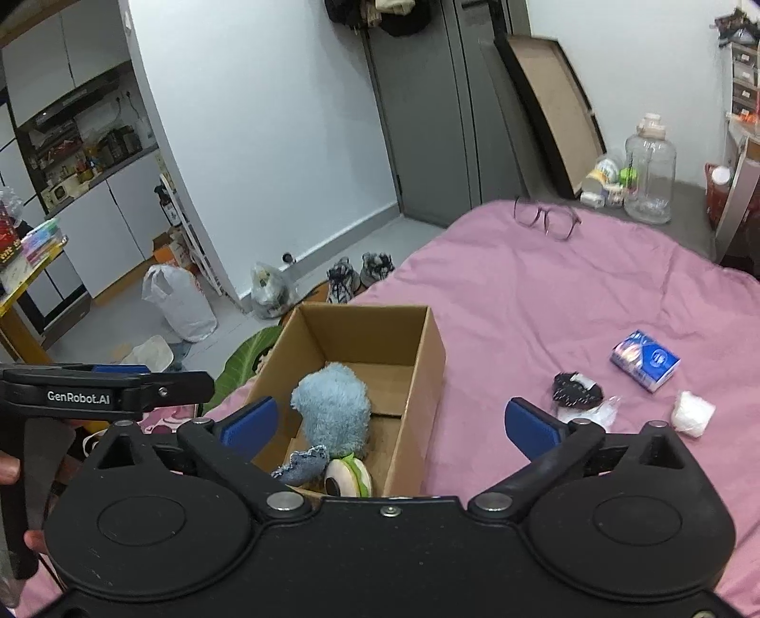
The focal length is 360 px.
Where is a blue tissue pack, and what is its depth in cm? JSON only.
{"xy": [642, 357], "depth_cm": 31.6}
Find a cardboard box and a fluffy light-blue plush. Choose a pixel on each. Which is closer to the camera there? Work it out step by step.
Cardboard box: pixel (394, 351), depth ~ 39.8 cm
Fluffy light-blue plush: pixel (331, 400), depth ~ 31.0 cm
Depths: 31.0 < 39.8
Closer: fluffy light-blue plush
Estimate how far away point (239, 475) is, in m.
0.062
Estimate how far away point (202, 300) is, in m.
1.283
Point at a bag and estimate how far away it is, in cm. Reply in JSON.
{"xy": [172, 288], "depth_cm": 113.6}
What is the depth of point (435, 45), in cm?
104.3
